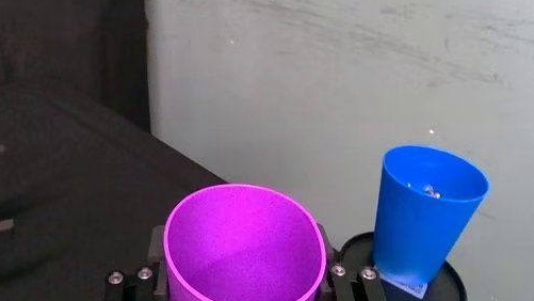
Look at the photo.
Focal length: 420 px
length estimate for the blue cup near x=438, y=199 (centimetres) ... 9
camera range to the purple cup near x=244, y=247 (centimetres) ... 17
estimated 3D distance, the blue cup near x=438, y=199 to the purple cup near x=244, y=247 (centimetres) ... 14
